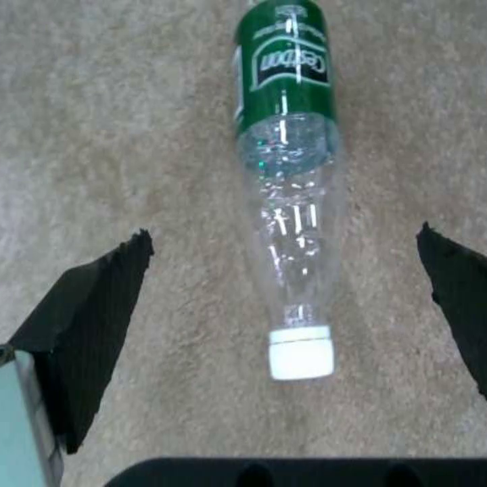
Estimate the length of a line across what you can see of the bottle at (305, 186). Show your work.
Real size ≈ 5.5 cm
Edges: (244, 192), (343, 183)
Apparent size = √((343 - 244)² + (192 - 183)²) = 99 px
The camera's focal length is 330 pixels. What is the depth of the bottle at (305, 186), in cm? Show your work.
Distance = focal length × real size / apparent size = 330 × 5.5 / 99 = 18.3 cm
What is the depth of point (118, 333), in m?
0.10
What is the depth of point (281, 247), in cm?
17.2
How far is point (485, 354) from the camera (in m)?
0.09
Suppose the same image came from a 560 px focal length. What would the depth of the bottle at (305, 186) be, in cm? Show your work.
Distance = focal length × real size / apparent size = 560 × 5.5 / 99 = 31.1 cm
